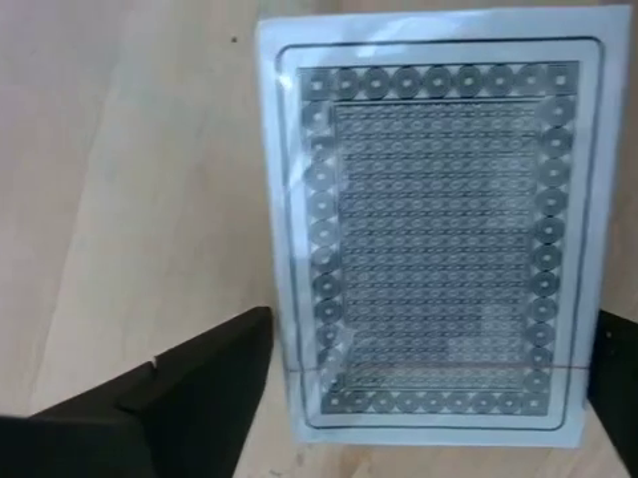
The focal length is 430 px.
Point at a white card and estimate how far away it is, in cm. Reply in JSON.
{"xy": [435, 226], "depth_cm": 8.2}
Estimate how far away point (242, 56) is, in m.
0.091
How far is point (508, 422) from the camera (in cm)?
9.3
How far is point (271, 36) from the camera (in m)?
0.074
